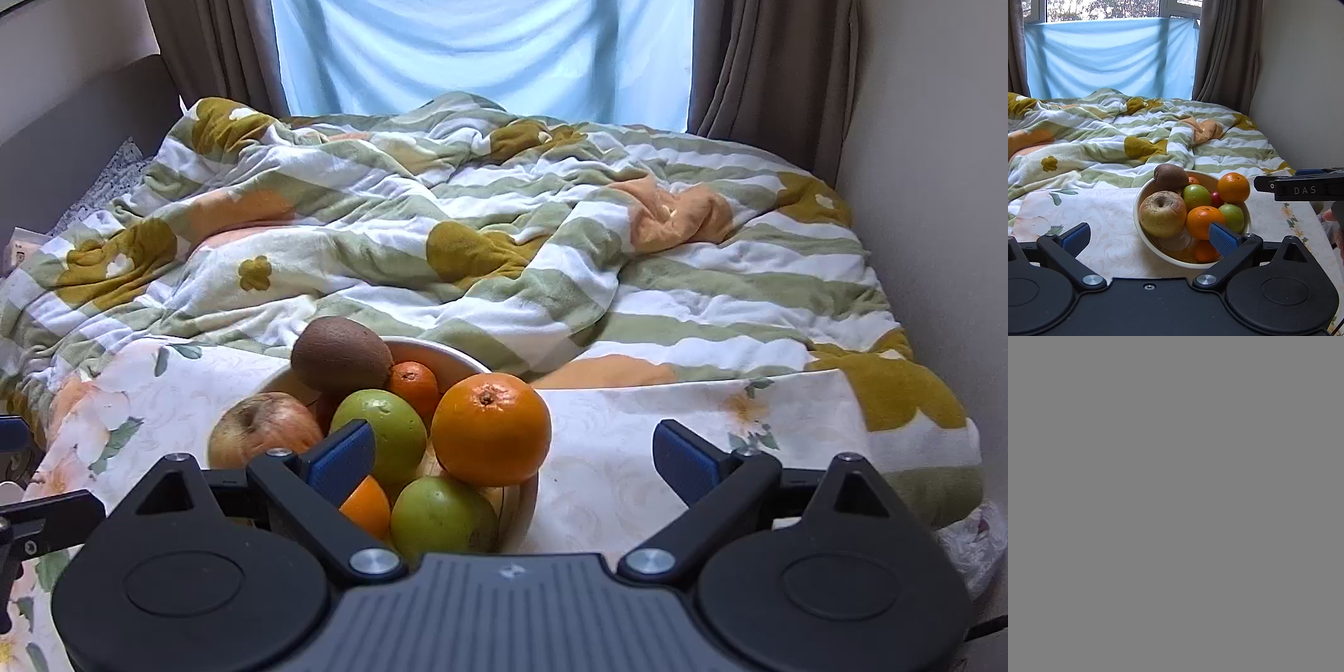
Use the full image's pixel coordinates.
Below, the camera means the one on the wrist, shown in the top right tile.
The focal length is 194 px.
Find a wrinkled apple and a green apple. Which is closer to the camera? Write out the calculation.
Wrinkled apple: at (1162, 213), depth ≈ 25.5 cm
Green apple: at (1196, 197), depth ≈ 29.5 cm
Compare the depths: 25.5 < 29.5
Closer: wrinkled apple
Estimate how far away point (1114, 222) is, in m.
0.313
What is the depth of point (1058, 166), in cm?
64.4
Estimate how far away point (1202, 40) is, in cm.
100.2
